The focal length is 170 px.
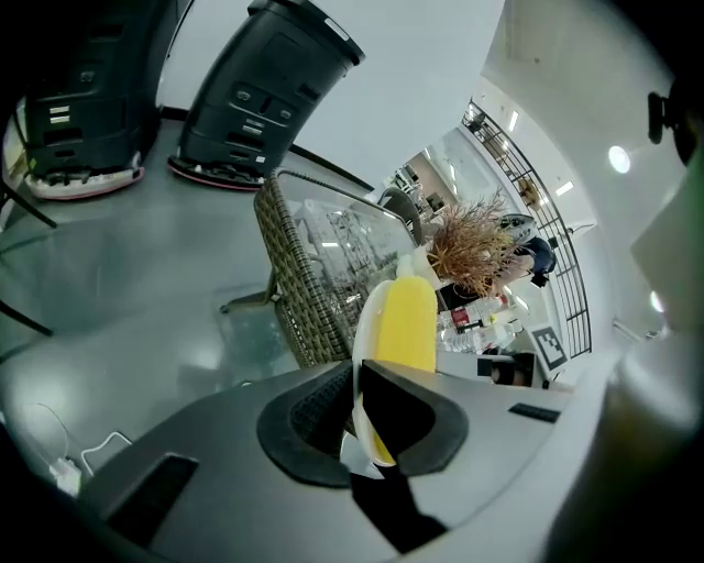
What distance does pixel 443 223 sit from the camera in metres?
0.290

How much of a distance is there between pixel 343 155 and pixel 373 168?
27.55 inches

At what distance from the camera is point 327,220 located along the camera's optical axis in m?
0.273

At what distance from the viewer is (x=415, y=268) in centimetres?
34.1

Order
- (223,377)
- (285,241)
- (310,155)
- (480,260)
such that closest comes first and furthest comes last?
(285,241), (480,260), (223,377), (310,155)

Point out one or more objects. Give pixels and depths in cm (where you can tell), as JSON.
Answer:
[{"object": "plate", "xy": [362, 341]}, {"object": "corn", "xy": [404, 322], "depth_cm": 12.3}]

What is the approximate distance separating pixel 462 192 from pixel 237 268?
5.078 meters

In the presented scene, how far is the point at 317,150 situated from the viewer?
162.8 centimetres

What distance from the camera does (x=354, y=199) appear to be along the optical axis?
0.398 meters

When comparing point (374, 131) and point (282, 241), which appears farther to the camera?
point (374, 131)

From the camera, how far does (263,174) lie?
876mm

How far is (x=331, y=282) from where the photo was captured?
0.730ft

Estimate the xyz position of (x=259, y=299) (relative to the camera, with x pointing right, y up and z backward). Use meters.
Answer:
(-0.299, -0.058, -0.479)

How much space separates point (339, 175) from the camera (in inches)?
84.28

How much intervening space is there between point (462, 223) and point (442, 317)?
1.240 feet

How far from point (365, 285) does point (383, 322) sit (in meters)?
0.167

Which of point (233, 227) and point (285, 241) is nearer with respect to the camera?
point (285, 241)

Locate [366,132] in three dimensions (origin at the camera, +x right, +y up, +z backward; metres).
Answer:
(0.157, 1.860, -1.661)
